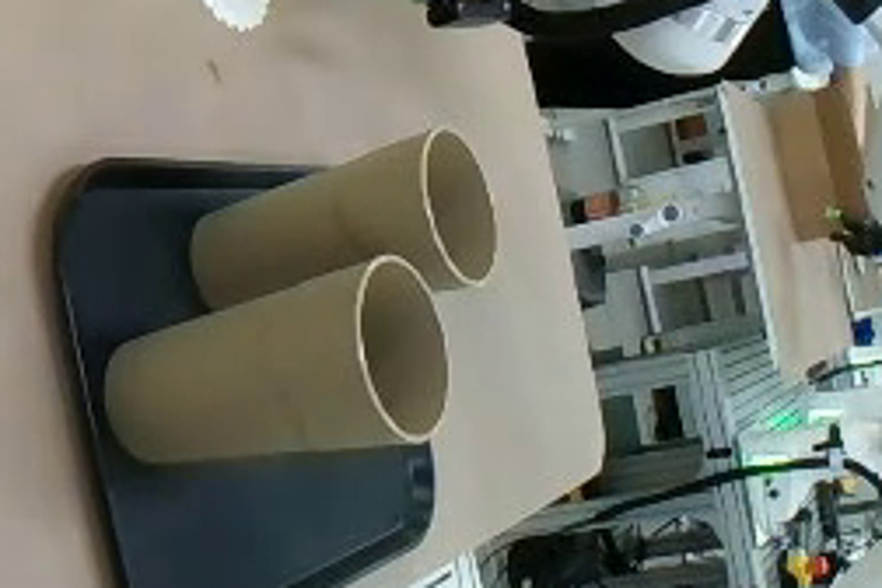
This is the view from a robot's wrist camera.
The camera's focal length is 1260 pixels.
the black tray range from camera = 680 mm
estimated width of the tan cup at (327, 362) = 73 mm
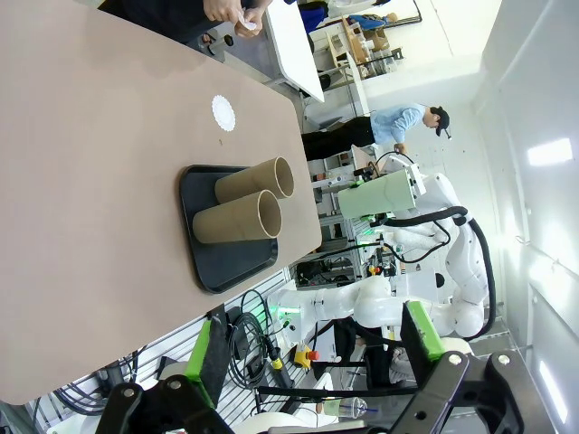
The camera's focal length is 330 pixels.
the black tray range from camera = 681 mm
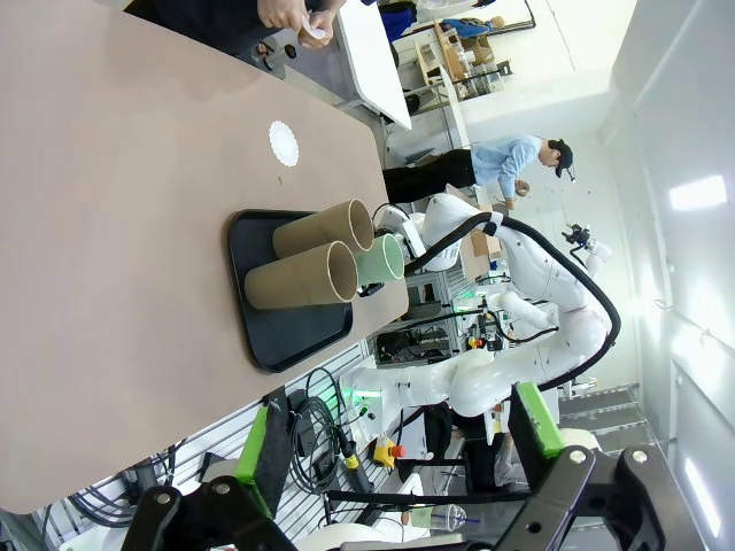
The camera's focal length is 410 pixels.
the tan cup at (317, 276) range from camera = 549 mm
